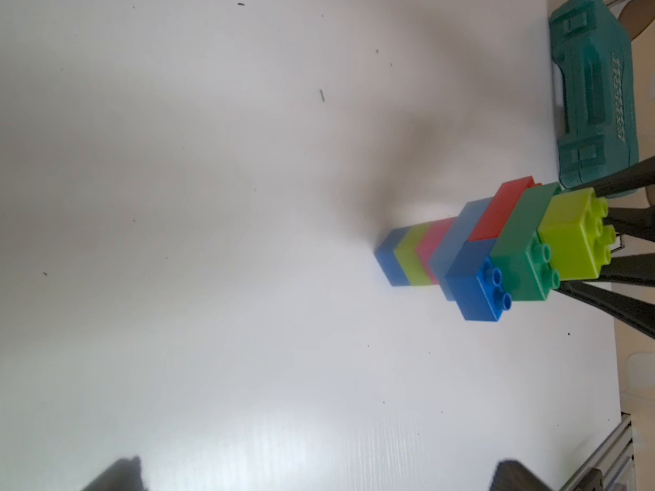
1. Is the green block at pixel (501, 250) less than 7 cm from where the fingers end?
No
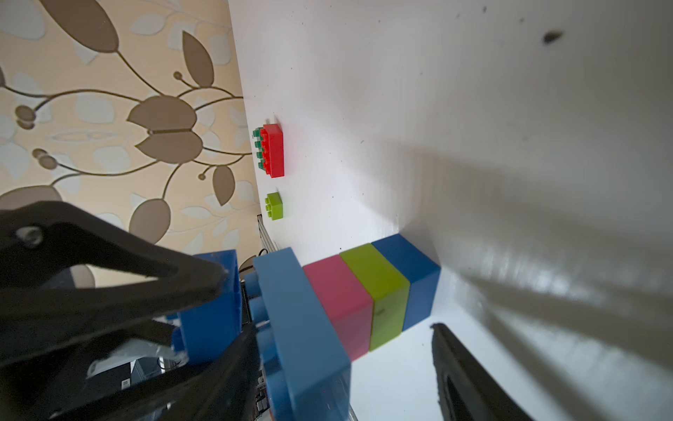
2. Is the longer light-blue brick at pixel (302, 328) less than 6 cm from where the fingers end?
Yes
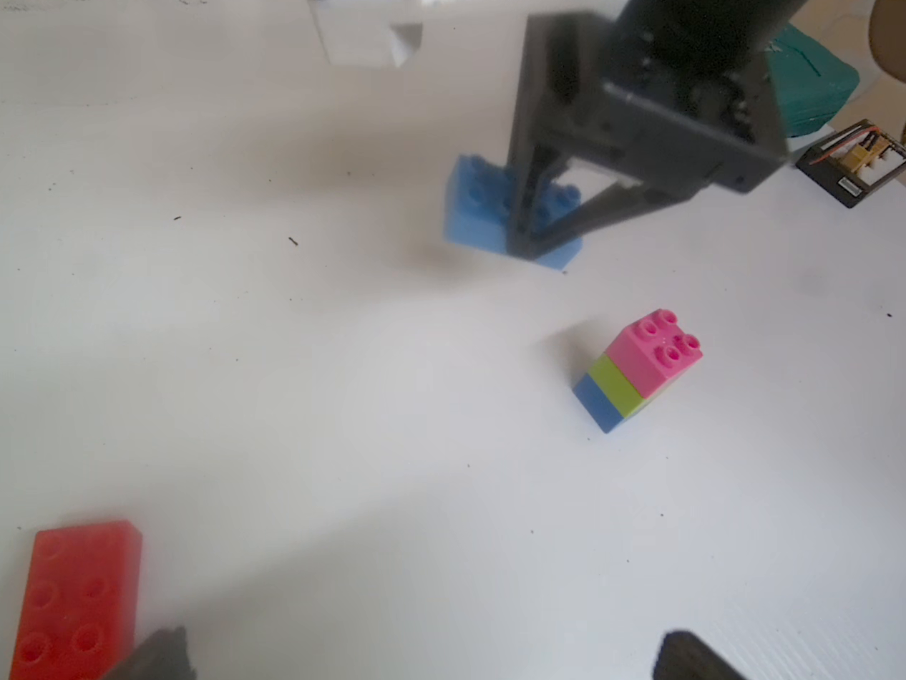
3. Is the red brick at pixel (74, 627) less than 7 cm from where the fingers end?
No
